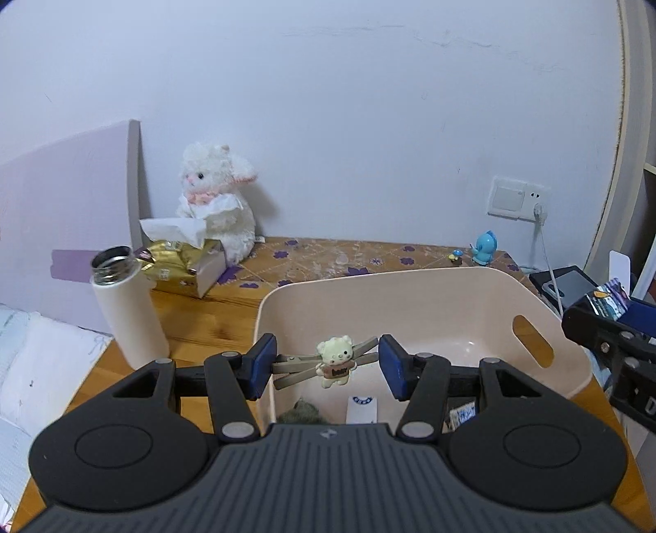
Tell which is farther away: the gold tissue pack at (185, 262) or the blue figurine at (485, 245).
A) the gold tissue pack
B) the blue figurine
B) the blue figurine

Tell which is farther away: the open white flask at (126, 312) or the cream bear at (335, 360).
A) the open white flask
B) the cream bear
A) the open white flask

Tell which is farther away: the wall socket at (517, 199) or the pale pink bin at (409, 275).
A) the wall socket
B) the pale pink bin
A) the wall socket

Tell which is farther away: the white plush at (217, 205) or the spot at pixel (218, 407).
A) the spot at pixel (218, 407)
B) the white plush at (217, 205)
B) the white plush at (217, 205)

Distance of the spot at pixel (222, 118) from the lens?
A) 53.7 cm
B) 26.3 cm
A) 53.7 cm

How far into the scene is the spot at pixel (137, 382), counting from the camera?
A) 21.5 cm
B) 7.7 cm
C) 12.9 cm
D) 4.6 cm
B) 7.7 cm

